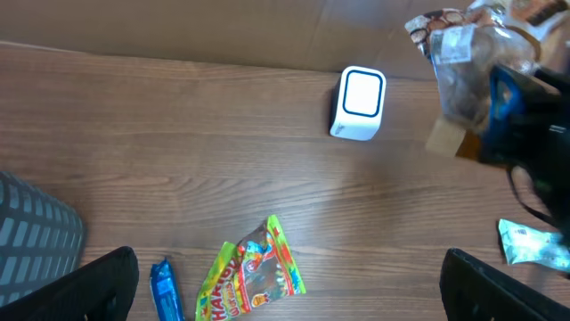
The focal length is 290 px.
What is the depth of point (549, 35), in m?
0.271
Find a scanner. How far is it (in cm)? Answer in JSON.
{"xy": [358, 103], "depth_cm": 55.0}
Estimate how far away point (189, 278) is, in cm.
47.6
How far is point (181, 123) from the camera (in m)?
0.560
